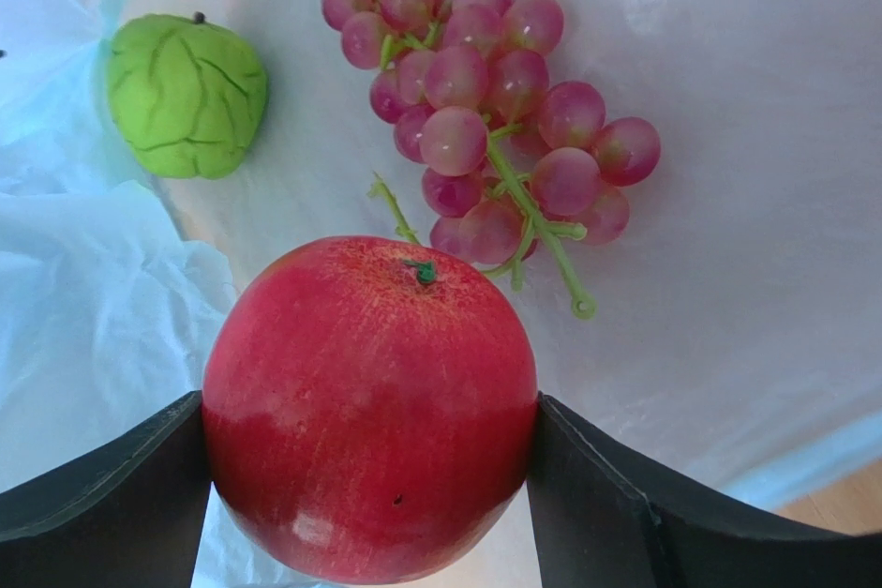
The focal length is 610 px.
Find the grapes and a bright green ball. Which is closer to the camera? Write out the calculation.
Grapes: pixel (492, 127), depth ≈ 17.8 cm
Bright green ball: pixel (186, 92), depth ≈ 24.5 cm
Compare the depths: 17.8 < 24.5
Closer to the camera: grapes
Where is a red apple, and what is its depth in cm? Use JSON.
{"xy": [368, 408], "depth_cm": 10.8}
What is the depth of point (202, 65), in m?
0.246
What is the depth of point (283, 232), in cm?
28.7
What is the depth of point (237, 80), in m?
0.254
